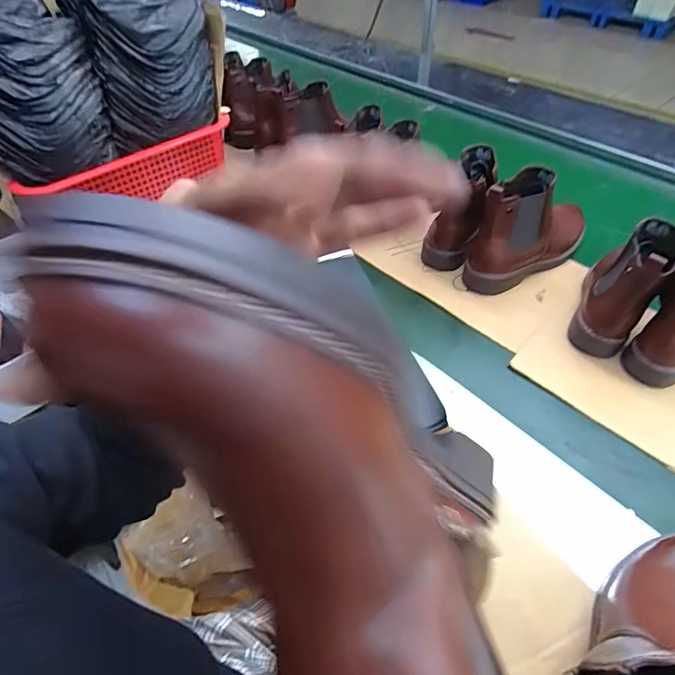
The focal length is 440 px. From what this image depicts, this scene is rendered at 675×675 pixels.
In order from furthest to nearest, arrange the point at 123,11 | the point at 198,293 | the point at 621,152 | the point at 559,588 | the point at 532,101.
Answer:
the point at 532,101 > the point at 621,152 > the point at 123,11 > the point at 559,588 > the point at 198,293

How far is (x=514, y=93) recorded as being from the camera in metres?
1.178

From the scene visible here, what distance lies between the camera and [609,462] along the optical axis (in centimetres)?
51.9

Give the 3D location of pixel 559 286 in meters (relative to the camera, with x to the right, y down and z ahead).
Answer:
(0.357, -0.082, 0.713)

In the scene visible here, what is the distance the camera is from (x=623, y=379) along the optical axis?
0.596m

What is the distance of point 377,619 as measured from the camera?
153 millimetres

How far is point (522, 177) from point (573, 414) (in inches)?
13.71

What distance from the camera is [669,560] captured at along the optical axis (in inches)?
14.76

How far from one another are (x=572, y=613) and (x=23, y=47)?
89.8 cm

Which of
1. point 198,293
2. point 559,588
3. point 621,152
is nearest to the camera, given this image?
point 198,293

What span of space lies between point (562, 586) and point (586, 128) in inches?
42.29

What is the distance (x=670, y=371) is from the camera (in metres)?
0.554

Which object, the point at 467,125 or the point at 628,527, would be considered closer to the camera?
the point at 628,527

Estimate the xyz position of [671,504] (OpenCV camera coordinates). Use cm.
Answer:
(36.5, 18.2, 48.3)

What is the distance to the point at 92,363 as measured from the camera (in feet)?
0.313

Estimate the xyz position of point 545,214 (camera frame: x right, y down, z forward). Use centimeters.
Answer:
(30.9, -18.3, 65.6)

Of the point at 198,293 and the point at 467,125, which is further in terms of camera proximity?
the point at 467,125

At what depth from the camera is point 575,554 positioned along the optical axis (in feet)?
1.409

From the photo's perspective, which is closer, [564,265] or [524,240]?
[524,240]

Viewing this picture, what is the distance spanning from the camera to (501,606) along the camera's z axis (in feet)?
1.333

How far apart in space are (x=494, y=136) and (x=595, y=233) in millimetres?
454

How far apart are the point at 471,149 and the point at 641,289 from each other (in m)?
0.334

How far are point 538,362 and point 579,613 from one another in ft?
1.008
